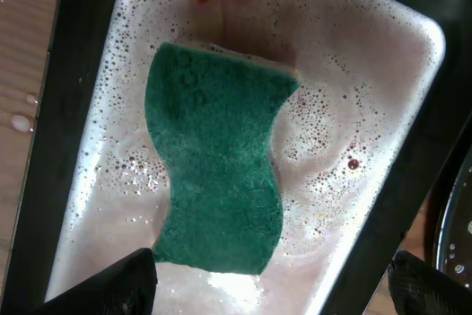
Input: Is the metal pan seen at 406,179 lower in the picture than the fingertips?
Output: no
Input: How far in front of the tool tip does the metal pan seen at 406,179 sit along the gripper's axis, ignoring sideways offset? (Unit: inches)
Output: 3.8 inches
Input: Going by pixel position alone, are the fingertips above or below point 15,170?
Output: below
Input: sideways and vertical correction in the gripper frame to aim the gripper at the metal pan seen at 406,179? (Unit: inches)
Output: 3.5 inches right and 0.9 inches down
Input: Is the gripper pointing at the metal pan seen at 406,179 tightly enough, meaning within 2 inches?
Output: no
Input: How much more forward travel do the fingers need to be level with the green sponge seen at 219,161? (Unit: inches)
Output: 2.5 inches
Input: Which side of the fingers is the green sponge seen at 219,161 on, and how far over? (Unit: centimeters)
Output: 2.6 centimeters left
